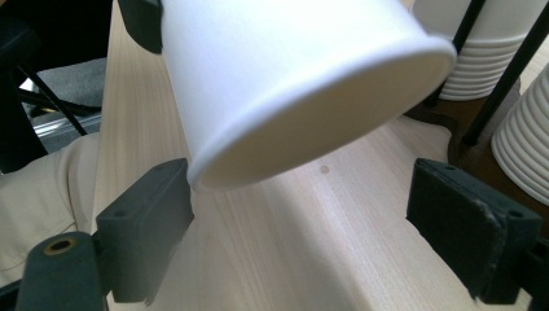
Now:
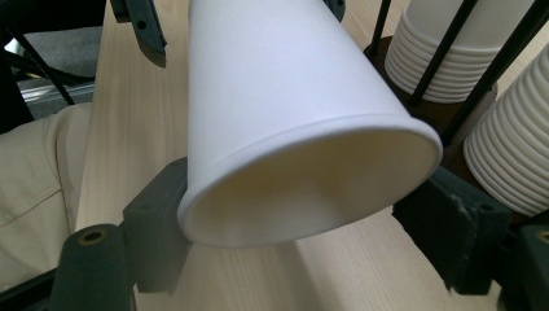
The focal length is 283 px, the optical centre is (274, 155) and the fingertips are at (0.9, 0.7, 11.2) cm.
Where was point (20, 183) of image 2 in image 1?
[34, 219]
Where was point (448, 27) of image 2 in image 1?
[461, 22]
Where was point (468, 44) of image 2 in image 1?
[485, 36]
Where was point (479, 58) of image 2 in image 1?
[501, 49]
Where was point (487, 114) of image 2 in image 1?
[517, 108]
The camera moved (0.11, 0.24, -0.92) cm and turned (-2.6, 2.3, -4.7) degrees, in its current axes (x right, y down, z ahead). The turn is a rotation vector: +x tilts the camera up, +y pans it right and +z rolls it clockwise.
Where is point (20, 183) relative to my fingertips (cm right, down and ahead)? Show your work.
In image 1: (34, 219)
Lens distortion: small
Without the rotation = (34, 219) rotated by (2.6, -2.3, 4.7) degrees = (12, 187)
Parallax in x = 12 - 20 = -8 px, too small to triangulate
Depth ≈ 24.6 cm
Right of the camera ≈ -22.4 cm
Down from the camera ≈ 2.5 cm
Offset = (right, down, depth) - fingertips = (-22.4, 2.5, 24.6) - (0.9, 0.7, 11.2) = (-23.3, 1.8, 13.4) cm
Would closing now pinch that exact spot? no
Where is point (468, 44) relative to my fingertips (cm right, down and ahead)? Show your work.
In image 1: (485, 36)
Lens distortion: small
Without the rotation = (485, 36) rotated by (2.6, -2.3, 4.7) degrees = (481, 42)
Parallax in x = 481 - 468 = 13 px
Pixels from centre = 481 - 274 = 207 px
Depth = (focal length × move right - pixels from centre × move ahead) / parallax = (283 × 0.11 - 207 × (-0.92)) / 13 = (31.13 - (-190.44)) / 13 = 221.57 / 13 = 17.0 cm
Right of the camera = (x - centre x) × depth / focal length = (468 - 274) × 17.0 / 283 = 11.7 cm
Down from the camera = (y - centre y) × depth / focal length = (44 - 155) × 17.0 / 283 = -6.7 cm
Offset = (right, down, depth) - fingertips = (11.7, -6.7, 17.0) - (0.9, 0.7, 11.2) = (10.8, -7.4, 5.8) cm
Would closing now pinch that exact spot? no
